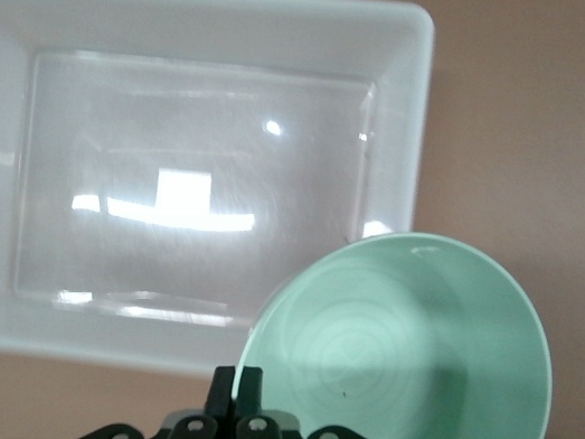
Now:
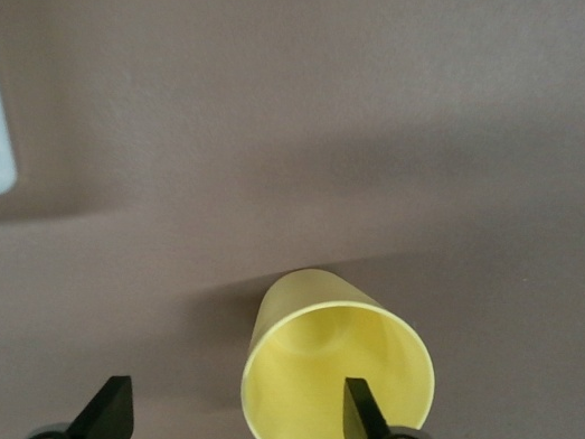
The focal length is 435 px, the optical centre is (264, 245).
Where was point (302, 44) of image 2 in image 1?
[544, 290]
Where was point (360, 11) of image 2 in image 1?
[582, 279]
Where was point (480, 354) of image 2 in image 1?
out of view
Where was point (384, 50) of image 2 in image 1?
out of view
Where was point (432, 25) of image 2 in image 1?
out of view
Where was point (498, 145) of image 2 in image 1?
out of view
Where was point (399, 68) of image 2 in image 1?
out of view
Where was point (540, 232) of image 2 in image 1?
out of view
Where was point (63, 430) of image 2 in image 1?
on the gripper
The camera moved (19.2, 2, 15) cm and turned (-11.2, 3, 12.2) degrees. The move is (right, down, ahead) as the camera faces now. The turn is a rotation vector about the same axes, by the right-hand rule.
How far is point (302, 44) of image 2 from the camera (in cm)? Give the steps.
In image 1: (544, 290)
Lens distortion: small
Without the rotation = (544, 290) rotated by (11.2, -3, -12.2) degrees = (510, 148)
Disparity in x = 510 - 302 = 208 px
Pixels from centre = 510 - 264 = 246 px
Depth = (focal length × move right - pixels from centre × move ahead) / disparity = (435 × 19.2 - 246 × 15) / 208 = (8352 - 3690) / 208 = 4662 / 208 = 22.4 cm
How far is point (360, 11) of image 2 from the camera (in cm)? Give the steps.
In image 1: (582, 279)
Lens distortion: small
Without the rotation = (582, 279) rotated by (11.2, -3, -12.2) degrees = (545, 130)
Disparity in x = 545 - 360 = 185 px
Pixels from centre = 545 - 264 = 281 px
Depth = (focal length × move right - pixels from centre × move ahead) / disparity = (435 × 19.2 - 281 × 15) / 185 = (8352 - 4215) / 185 = 4137 / 185 = 22.4 cm
